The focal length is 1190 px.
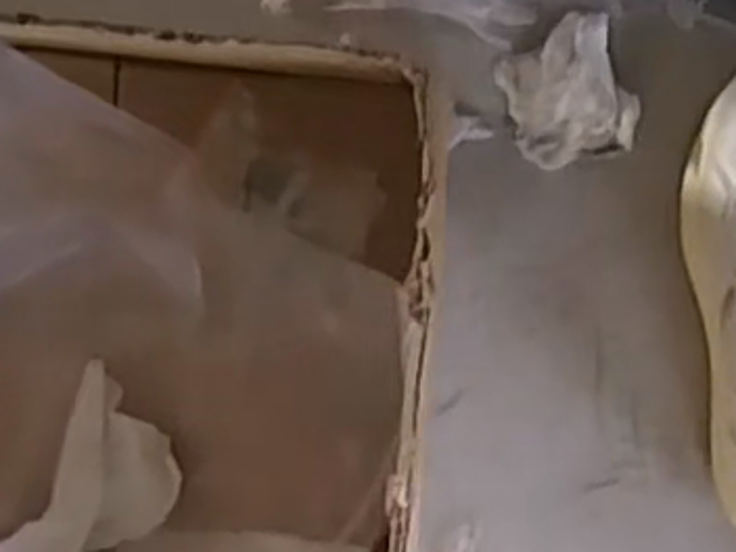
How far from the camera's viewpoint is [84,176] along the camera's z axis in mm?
604

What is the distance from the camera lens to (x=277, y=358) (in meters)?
0.633

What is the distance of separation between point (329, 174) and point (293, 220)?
0.032 metres

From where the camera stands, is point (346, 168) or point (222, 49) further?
point (346, 168)

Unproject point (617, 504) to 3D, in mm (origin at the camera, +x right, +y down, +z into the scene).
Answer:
(136, 125, 660)

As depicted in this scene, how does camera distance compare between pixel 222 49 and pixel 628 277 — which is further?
pixel 628 277

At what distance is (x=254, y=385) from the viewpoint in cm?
64.1

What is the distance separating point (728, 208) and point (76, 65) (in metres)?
0.352

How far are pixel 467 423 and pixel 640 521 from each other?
0.354 feet

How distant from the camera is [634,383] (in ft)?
2.144

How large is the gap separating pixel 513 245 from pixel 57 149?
0.809ft

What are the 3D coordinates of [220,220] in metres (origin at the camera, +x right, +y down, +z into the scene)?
(-0.076, -0.029, 0.611)

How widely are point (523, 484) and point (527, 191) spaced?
0.161 meters

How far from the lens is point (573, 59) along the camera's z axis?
62.6 cm

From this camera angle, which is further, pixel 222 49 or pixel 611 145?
pixel 611 145

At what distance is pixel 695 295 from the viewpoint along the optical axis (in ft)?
2.108

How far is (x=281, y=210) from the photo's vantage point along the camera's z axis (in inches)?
25.15

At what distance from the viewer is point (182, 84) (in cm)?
63.9

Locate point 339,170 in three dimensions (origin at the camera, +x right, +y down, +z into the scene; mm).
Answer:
(-15, -56, 631)

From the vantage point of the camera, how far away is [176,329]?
637mm

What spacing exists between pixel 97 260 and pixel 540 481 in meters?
0.270
